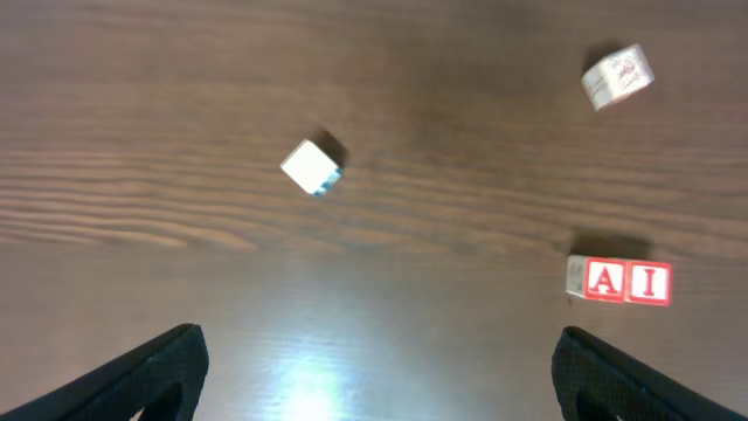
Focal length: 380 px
**By how much, and which way, is the block near (620, 75) off to the side of the gripper?**
The left-right offset of the block near (620, 75) with respect to the end effector is 181mm to the right.

**What vertical offset, in the gripper frame, lies between the block near (620, 75) and the gripper's approach axis?**
To bring the jaws onto the block near (620, 75) vertically in the wrist view, the gripper should travel 40mm up.

**how much further does the gripper need to advance to be level with the block near (620, 75)**
Along the tool axis, the block near (620, 75) sits beyond the tool tip by 225mm.

